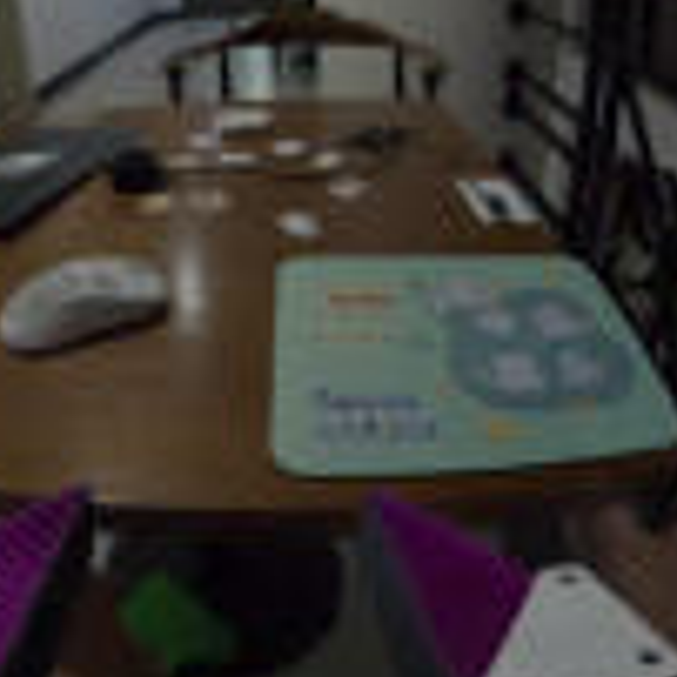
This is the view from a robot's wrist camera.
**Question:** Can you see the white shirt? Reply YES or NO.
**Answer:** NO

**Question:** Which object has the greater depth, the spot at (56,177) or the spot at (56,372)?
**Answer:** spot at (56,177)

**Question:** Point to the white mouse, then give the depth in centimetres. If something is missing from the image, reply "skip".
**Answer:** (90,298), 37 cm

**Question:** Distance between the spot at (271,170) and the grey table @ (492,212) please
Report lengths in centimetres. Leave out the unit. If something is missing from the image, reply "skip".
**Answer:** skip

